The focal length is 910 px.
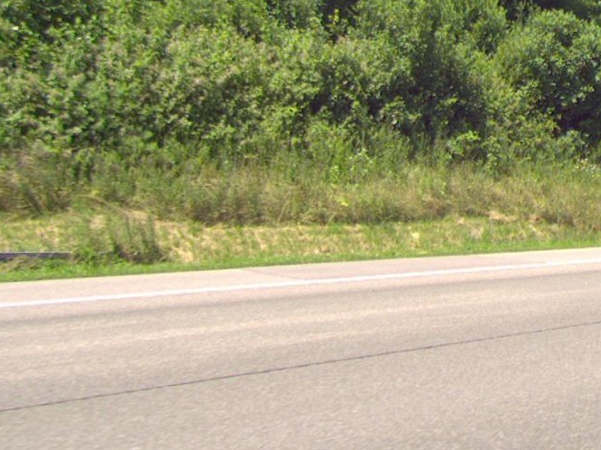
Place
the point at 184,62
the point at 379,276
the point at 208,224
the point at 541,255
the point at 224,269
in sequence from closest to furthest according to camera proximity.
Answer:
the point at 379,276, the point at 224,269, the point at 541,255, the point at 208,224, the point at 184,62

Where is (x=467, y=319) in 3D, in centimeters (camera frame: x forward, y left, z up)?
(995, -185, -101)

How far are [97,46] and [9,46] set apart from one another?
6.74ft

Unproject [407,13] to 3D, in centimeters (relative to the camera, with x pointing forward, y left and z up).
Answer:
(2597, -310, 590)

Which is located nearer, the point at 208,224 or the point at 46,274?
the point at 46,274

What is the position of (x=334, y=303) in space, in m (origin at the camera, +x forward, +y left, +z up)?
(11.66, -0.46, -0.96)

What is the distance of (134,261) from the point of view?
725 inches

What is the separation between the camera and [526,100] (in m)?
29.1

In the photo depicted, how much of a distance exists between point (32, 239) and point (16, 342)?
938 centimetres

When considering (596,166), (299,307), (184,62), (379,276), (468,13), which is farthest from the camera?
(468,13)

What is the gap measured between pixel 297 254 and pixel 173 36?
28.4ft

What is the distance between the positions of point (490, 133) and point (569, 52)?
4.46 m

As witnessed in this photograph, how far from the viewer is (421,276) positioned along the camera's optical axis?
585 inches

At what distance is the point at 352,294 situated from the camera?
12.6 meters

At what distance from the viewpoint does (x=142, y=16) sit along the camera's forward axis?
2604 cm

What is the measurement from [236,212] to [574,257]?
7.64 meters

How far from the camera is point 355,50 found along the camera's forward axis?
2496 centimetres

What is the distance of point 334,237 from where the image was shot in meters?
21.4

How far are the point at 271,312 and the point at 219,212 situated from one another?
9.84 m

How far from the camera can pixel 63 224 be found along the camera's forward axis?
61.1ft

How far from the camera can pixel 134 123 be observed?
860 inches

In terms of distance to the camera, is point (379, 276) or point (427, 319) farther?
point (379, 276)

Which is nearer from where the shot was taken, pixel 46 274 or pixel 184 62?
pixel 46 274
